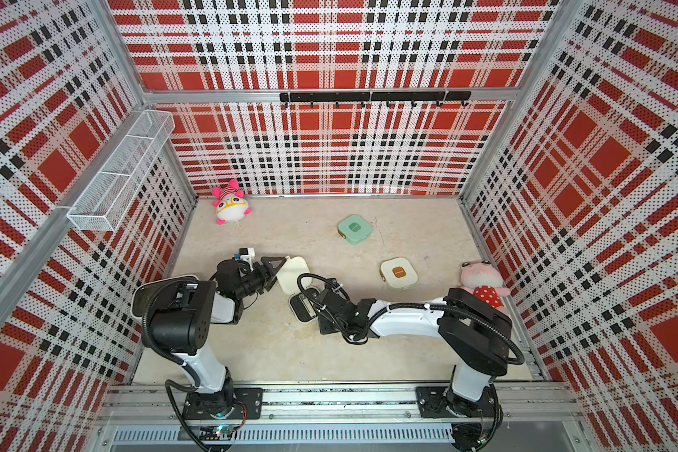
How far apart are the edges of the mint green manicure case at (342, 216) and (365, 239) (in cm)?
12.9
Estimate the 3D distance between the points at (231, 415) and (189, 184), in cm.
87.3
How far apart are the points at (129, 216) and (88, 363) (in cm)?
40.0
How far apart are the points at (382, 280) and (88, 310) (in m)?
0.829
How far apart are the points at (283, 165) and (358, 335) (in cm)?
76.4
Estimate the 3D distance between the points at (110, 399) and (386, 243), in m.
0.962
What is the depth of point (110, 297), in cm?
78.7
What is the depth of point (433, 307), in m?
0.514
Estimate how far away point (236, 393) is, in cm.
76.1
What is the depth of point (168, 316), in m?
0.497
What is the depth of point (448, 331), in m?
0.459
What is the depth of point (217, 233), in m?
1.111
